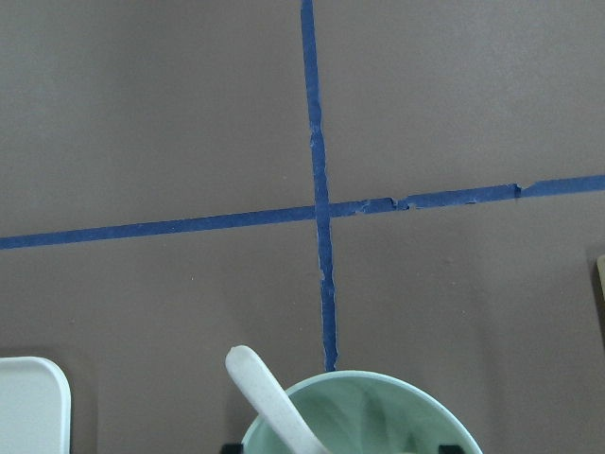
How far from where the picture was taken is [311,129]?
31.9cm

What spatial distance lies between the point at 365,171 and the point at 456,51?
0.349 ft

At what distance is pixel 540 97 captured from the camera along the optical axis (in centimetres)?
28.9

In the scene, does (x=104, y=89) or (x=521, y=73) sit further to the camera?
(x=104, y=89)

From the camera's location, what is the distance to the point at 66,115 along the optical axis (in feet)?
1.215

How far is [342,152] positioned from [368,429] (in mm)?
181

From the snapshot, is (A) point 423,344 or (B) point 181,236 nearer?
(A) point 423,344

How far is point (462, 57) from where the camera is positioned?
0.305 meters

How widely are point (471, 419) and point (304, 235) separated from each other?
15.5 centimetres

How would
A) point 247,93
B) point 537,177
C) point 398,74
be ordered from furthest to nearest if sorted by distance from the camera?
point 247,93, point 398,74, point 537,177

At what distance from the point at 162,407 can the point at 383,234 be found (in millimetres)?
196

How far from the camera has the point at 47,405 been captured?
322 mm

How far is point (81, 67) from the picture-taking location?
376 millimetres

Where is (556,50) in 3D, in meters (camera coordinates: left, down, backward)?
(-0.170, -0.118, -0.293)

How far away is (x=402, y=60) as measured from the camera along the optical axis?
1.032ft

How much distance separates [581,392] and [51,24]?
500mm

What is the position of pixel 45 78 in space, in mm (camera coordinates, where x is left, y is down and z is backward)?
(227, -130, -383)

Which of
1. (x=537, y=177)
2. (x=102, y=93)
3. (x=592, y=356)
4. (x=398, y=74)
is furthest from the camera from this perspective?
(x=102, y=93)

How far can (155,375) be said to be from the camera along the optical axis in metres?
0.311

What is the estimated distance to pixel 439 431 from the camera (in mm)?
232

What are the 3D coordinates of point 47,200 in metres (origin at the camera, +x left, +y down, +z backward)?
(0.210, -0.020, -0.359)

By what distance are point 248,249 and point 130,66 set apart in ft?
0.623

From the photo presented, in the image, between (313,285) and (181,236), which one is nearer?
(313,285)
